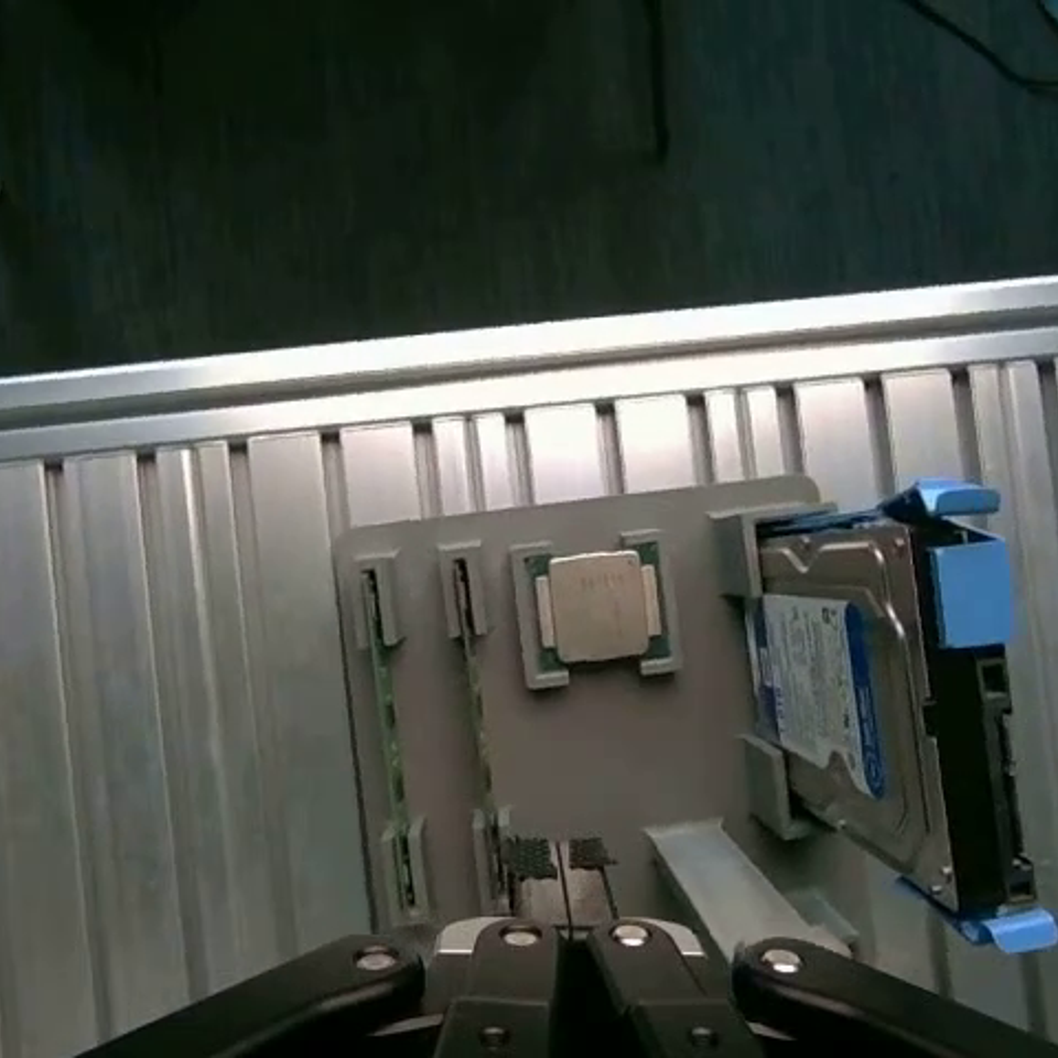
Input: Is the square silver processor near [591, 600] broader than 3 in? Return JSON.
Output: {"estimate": false}
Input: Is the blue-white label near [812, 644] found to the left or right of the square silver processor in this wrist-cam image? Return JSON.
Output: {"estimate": "right"}
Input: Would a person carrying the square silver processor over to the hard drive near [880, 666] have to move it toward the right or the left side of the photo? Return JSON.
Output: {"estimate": "right"}
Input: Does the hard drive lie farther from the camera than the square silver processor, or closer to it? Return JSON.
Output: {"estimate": "closer"}
